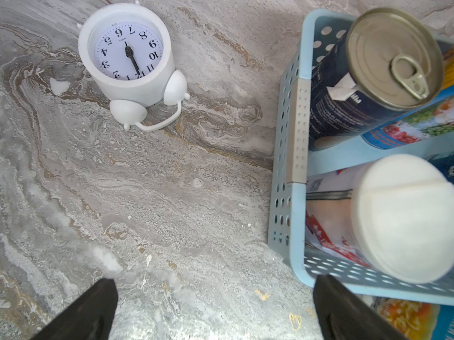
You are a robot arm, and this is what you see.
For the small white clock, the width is 78 mm.
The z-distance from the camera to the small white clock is 211 mm.
